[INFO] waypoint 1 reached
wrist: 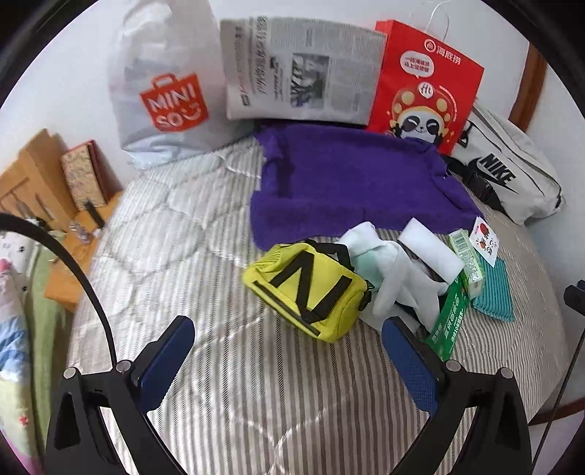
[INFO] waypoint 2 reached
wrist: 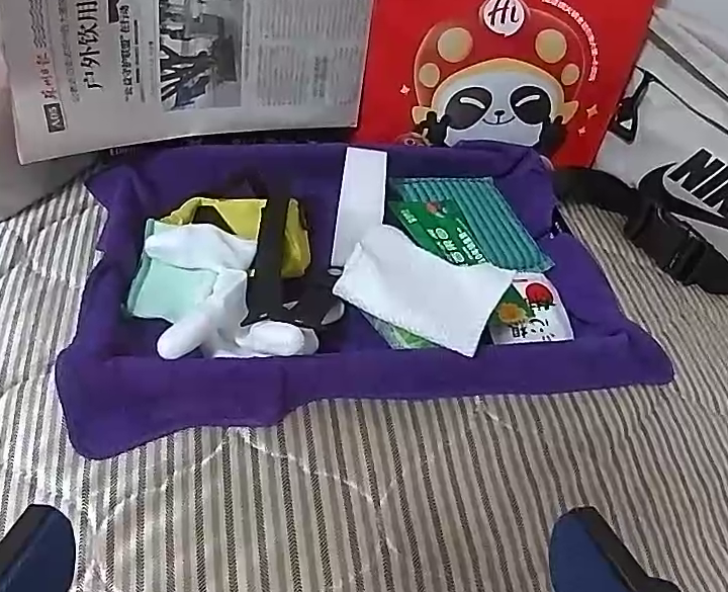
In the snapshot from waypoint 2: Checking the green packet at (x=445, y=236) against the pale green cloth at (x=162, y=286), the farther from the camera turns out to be the green packet.
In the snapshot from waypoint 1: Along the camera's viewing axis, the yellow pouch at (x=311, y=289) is 20 cm out.
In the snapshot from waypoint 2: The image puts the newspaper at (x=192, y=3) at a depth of 39 cm.
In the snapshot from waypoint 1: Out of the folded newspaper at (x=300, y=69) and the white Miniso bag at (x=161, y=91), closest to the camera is the white Miniso bag.
